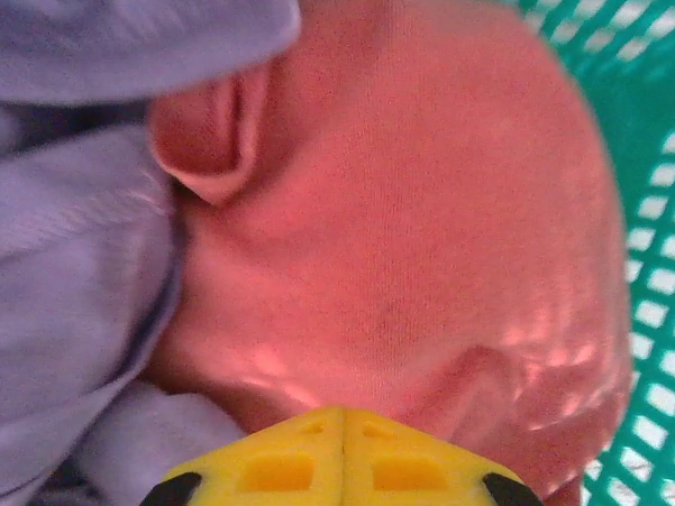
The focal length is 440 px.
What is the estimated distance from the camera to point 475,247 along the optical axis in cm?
9.6

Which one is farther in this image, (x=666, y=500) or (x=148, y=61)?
(x=666, y=500)

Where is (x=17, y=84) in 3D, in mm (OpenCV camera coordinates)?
(-66, -35, 92)

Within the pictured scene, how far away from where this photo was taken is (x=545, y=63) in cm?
9.2

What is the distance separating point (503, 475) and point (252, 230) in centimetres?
7.3

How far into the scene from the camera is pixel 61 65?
93 mm

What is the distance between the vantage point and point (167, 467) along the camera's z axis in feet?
0.346

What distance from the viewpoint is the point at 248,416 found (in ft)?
0.388

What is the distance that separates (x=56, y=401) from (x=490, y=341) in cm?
9.7

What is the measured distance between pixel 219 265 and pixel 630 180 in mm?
134

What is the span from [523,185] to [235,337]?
0.076 m

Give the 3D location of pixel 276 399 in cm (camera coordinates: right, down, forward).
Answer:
(-1.6, 3.8, 11.4)

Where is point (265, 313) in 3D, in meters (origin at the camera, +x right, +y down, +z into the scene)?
(-0.017, 0.015, 0.107)

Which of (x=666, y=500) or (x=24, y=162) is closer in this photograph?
(x=24, y=162)

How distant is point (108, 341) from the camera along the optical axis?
10.2 centimetres

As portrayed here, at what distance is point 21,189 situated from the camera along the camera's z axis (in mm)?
97

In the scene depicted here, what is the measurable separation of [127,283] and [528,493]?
0.304 ft

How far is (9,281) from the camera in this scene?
0.305 feet

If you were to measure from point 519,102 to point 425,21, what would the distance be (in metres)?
0.026

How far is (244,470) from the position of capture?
0.067 meters
